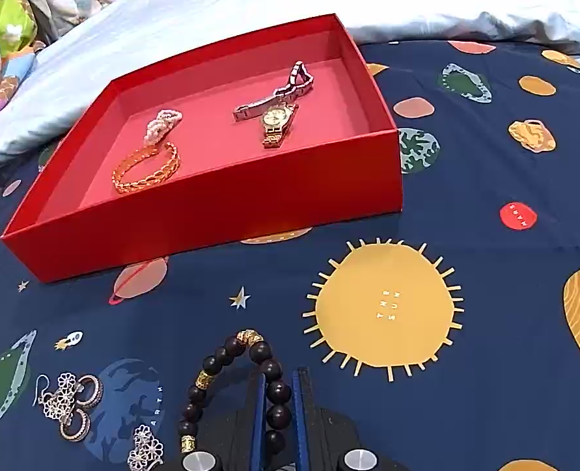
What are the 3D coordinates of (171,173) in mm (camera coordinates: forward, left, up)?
(288, 87, 47)

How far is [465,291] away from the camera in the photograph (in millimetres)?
165

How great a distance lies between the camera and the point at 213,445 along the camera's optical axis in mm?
78

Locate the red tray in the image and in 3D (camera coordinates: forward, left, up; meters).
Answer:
[211, 199], at (0.197, 0.038, 0.018)

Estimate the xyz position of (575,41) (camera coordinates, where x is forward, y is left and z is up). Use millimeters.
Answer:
(323, -311, 226)

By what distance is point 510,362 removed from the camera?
5.43 inches

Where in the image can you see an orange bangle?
(146, 170)

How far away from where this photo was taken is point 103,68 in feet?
1.548

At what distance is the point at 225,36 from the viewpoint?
0.414 meters

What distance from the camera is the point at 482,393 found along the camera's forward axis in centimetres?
13.3

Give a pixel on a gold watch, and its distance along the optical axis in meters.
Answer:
(278,118), 0.284 meters

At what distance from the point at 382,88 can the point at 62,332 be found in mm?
290

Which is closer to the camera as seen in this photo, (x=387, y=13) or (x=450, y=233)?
(x=450, y=233)

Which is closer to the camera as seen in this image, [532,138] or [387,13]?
[532,138]

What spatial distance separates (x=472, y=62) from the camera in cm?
31.4

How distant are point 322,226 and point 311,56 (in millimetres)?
233

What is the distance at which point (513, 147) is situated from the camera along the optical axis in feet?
0.741

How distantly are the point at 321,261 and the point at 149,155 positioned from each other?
0.654ft

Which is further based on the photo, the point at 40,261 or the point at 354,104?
the point at 354,104

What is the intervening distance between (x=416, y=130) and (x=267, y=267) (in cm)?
14.1

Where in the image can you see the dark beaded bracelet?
[241,388]
